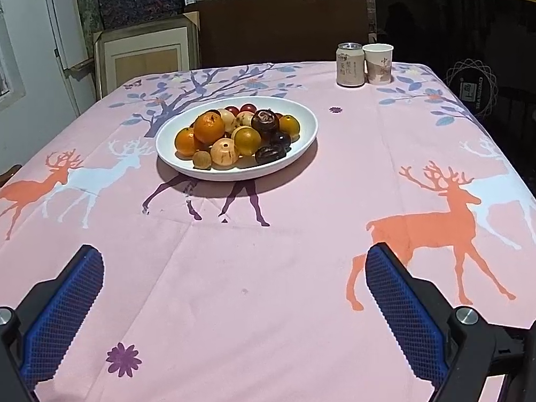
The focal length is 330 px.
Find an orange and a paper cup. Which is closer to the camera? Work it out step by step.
Orange: pixel (208, 129), depth ≈ 47.2 cm
Paper cup: pixel (377, 54), depth ≈ 65.0 cm
Compare the depths: 47.2 < 65.0
Closer to the camera: orange
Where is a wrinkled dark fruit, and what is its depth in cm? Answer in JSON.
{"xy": [267, 153], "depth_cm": 44.8}
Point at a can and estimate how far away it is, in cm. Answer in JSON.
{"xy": [350, 54], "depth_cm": 66.1}
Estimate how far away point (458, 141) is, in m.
0.441
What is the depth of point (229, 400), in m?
0.203
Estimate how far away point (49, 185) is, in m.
0.498
